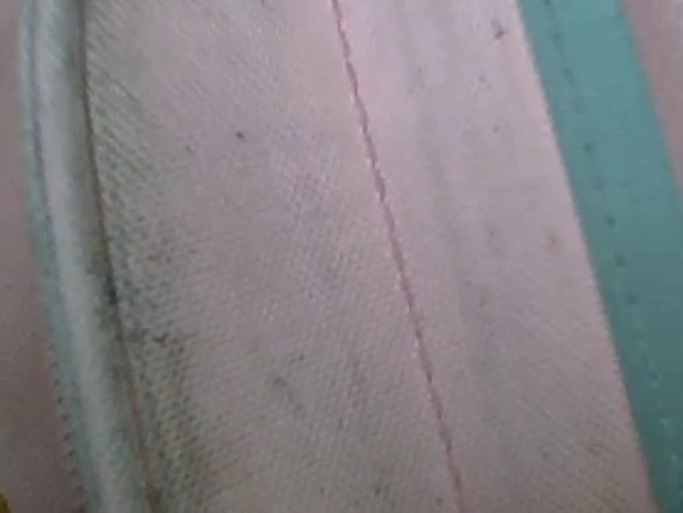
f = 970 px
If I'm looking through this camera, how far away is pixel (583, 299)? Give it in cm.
9.8 cm

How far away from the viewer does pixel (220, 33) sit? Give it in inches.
4.1 in

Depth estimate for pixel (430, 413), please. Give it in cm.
10.1 cm

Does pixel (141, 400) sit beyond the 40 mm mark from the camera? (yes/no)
yes

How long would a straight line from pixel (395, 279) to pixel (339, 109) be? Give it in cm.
1.9 cm

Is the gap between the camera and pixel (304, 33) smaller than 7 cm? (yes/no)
no

